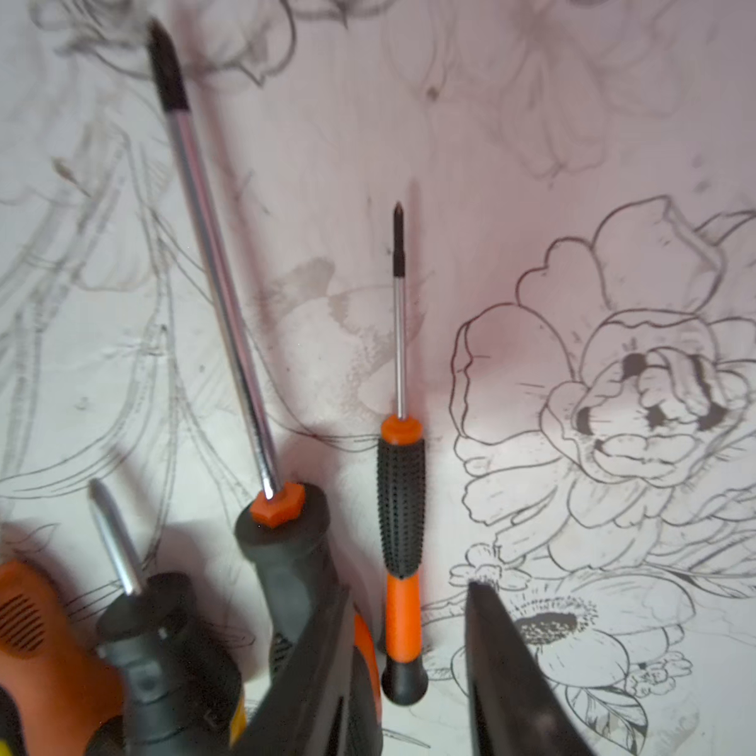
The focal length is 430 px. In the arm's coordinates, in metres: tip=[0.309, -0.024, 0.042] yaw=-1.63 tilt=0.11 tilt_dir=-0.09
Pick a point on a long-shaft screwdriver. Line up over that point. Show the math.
Long-shaft screwdriver: at (400, 445)
Where the gripper would land: (411, 534)
Gap right in the picture ~ -0.003 m
Gap up in the picture ~ 0.026 m
Picture right, in the arm's axes = (cos(yaw), sin(yaw)) = (cos(-1.63), sin(-1.63)) = (-0.059, -0.998)
Picture up, in the arm's axes = (-sin(yaw), cos(yaw)) = (0.998, -0.059)
Move = gap right * picture right + gap up * picture up = -0.003 * (-0.059, -0.998) + 0.026 * (0.998, -0.059) = (0.026, 0.001) m
Target = tip + move = (0.309, -0.024) + (0.026, 0.001) = (0.335, -0.023) m
Length of the move = sqrt(0.026**2 + 0.001**2) = 0.026 m
Lined up before the move (within 0.02 m)? 0.026 >= 0.02, so no
